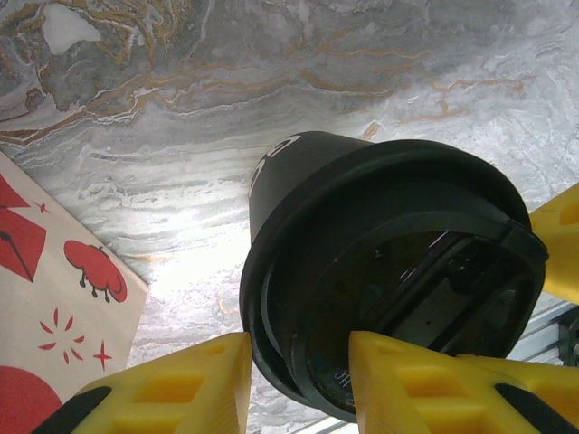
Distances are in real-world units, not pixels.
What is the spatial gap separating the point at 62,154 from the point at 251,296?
0.133m

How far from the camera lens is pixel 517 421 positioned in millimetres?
52

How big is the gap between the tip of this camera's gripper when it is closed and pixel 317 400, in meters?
0.015

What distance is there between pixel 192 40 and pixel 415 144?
0.124 meters

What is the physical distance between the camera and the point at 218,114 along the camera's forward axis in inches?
6.97

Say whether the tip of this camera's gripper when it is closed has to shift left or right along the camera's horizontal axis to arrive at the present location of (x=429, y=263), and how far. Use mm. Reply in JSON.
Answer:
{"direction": "right", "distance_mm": 32}

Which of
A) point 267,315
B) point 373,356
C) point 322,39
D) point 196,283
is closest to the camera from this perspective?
point 373,356

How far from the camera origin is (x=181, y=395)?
7.1 cm

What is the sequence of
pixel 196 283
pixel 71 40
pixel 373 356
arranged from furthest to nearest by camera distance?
pixel 196 283 → pixel 71 40 → pixel 373 356

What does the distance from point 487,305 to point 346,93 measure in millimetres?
132

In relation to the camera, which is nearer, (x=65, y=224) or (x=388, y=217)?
(x=388, y=217)

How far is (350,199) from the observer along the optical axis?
0.286 ft

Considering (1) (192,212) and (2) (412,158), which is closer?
(2) (412,158)

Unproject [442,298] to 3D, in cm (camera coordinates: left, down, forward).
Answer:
(-3.8, 2.1, 9.1)

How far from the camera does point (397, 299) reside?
3.50 inches

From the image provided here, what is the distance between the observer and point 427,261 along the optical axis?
3.38 inches

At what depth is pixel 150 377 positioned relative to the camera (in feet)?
0.222

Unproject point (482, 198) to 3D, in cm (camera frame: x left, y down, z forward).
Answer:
(-4.9, -0.5, 9.2)

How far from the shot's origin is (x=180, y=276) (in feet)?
0.667

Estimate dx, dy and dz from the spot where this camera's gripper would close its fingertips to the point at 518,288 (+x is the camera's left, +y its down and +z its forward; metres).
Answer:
(-0.060, -0.015, 0.004)

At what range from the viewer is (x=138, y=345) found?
0.213 m

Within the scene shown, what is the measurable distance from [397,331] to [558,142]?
220 millimetres

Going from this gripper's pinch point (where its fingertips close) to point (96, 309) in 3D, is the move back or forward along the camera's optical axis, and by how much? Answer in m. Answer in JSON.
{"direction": "forward", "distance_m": 0.055}

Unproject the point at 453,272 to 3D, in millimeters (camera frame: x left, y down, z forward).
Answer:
(-40, 14, 89)

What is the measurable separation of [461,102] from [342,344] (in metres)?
0.174

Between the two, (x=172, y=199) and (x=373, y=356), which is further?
(x=172, y=199)

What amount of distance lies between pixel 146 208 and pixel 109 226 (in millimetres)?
21
